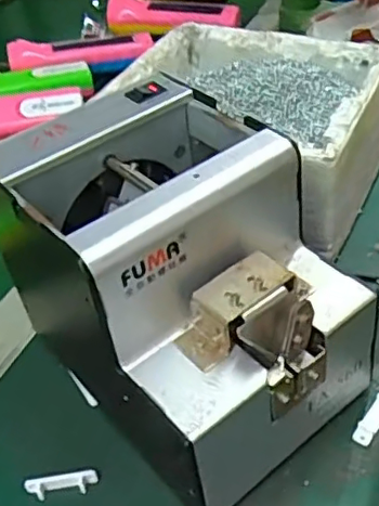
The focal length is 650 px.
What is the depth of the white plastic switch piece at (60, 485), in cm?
34.2
